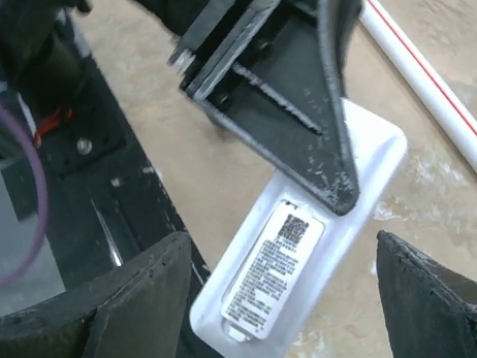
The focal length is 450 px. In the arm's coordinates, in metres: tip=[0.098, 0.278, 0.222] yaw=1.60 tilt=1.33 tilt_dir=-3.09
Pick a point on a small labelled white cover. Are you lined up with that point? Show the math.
Small labelled white cover: at (293, 240)
Going straight down, the gripper lands at: (299, 288)
Offset right in the picture ≈ -0.001 m
Offset up in the picture ≈ 0.019 m
Picture right, in the arm's axes = (cos(yaw), sin(yaw)) = (cos(1.60), sin(1.60)) = (-0.029, 1.000)
Picture up, in the arm's axes = (-sin(yaw), cos(yaw)) = (-1.000, -0.029)
Move = offset right × picture right + offset up × picture up = -0.001 × (-0.029, 1.000) + 0.019 × (-1.000, -0.029) = (-0.019, -0.002) m
Target = tip + move = (0.098, 0.278) + (-0.019, -0.002) = (0.079, 0.276) m
Length of the move = √((-0.019)² + (-0.002)²) = 0.019 m
Lined up (within 0.02 m)? 0.019 < 0.02, so yes
